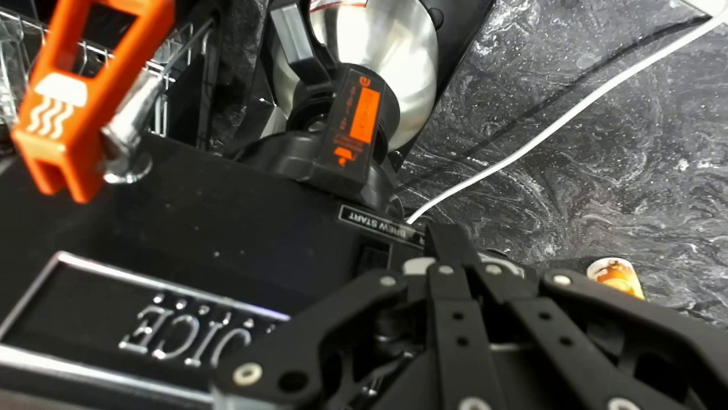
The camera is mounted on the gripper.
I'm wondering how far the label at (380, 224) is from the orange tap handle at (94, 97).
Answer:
4.5 inches
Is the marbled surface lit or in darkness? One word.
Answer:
Lit
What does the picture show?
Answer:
A robot gripper is over a black coffee machine with an orange tap handle and a silvery carafe, on a dark marbled surface with a white cable.
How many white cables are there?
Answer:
Just one
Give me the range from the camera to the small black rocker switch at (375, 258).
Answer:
6.9 inches
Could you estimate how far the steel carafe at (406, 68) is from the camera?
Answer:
14.9 inches
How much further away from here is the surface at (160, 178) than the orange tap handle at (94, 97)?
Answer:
1.8 inches
